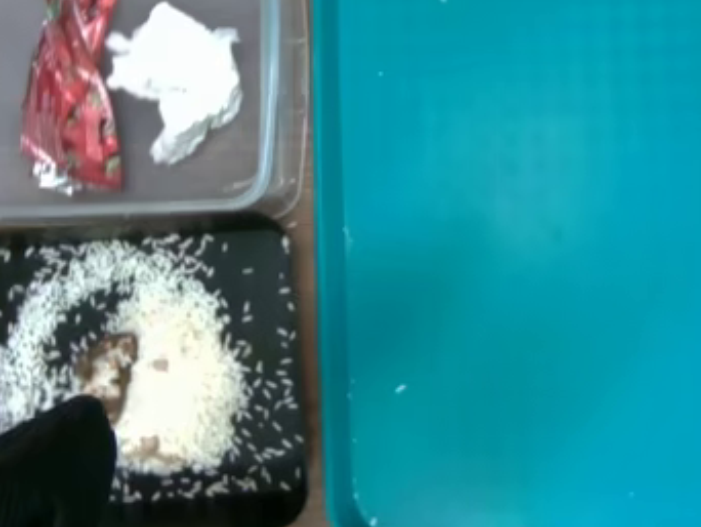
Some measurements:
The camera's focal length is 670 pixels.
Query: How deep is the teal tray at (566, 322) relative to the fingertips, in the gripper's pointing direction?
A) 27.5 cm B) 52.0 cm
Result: A)
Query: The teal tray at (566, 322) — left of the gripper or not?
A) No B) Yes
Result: A)
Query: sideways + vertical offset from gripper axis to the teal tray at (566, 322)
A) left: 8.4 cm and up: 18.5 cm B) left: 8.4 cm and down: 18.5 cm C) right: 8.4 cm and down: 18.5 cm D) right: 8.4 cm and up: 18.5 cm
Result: C)
